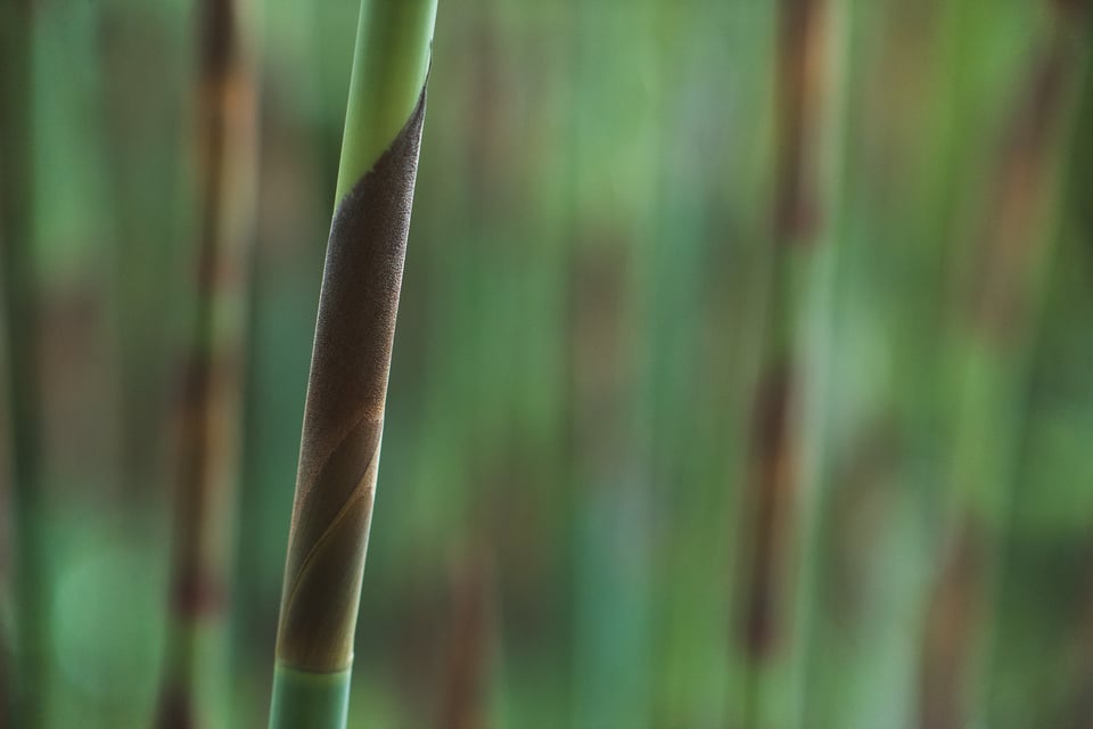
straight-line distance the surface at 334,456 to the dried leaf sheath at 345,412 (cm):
0.5
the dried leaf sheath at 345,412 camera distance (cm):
16.5
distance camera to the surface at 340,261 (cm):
16.2
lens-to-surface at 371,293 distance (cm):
16.2
